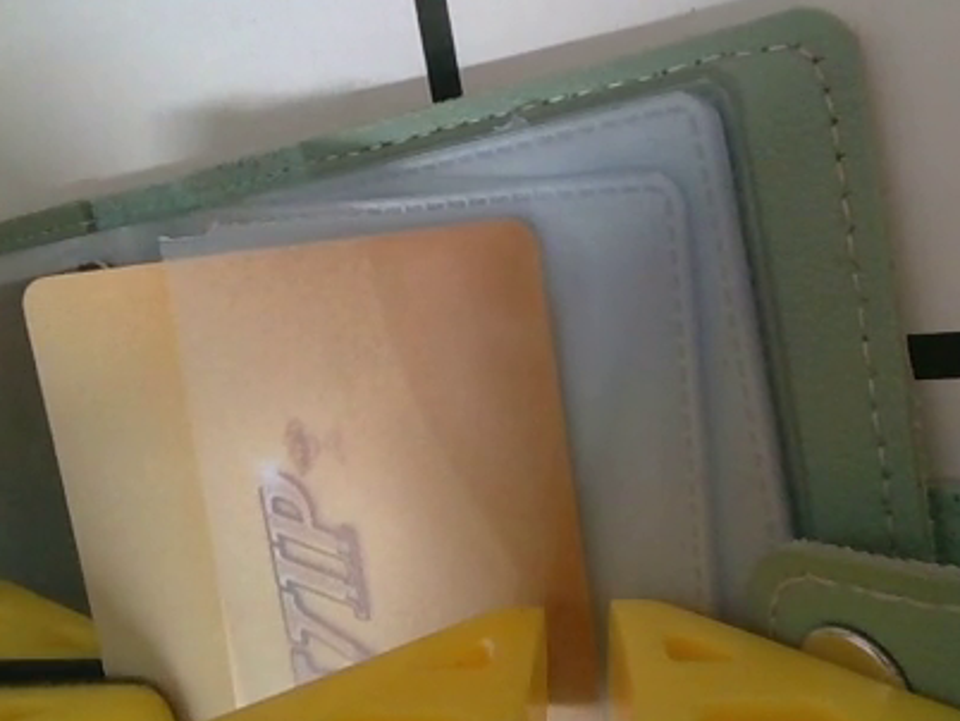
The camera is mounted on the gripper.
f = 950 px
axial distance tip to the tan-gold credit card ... 0.9 cm
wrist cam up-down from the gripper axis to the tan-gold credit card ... Up by 1.6 cm
